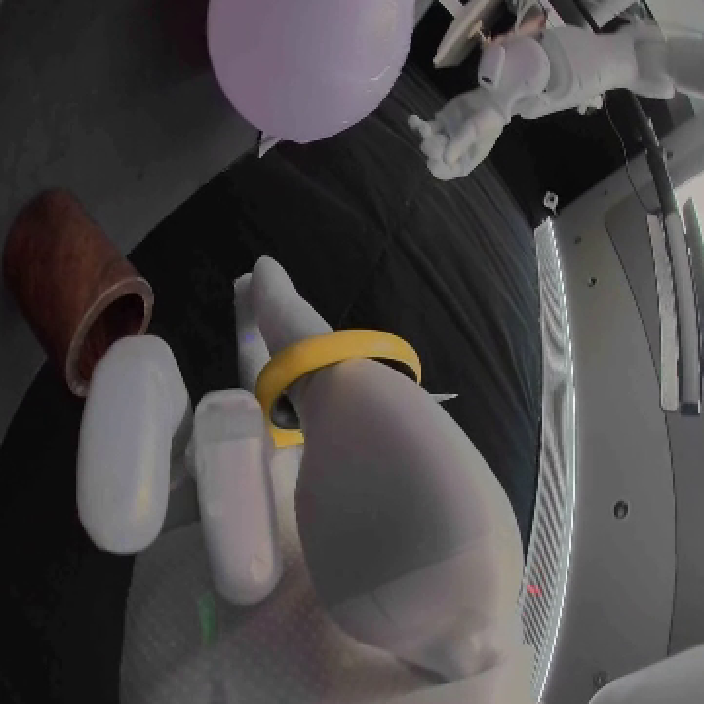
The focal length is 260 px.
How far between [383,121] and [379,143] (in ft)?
0.74

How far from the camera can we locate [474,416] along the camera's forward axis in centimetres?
104.0

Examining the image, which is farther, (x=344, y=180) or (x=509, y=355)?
(x=509, y=355)

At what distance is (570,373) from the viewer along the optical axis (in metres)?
1.38

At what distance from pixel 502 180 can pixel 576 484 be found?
249.5cm

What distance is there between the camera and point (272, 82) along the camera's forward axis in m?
0.14

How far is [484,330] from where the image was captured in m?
1.24

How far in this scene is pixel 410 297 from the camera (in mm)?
992

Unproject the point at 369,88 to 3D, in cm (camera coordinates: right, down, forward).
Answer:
(1.3, -15.6, 15.8)

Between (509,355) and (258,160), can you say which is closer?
(258,160)

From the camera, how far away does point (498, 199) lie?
2007 mm

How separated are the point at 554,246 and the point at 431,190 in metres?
1.76

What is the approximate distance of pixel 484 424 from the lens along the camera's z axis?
1.06 meters

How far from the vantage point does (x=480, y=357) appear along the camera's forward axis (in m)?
1.16

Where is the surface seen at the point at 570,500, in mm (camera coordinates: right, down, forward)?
(1141, 602, 995)

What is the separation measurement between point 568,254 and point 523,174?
84.7 cm

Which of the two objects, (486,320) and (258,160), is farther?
(486,320)
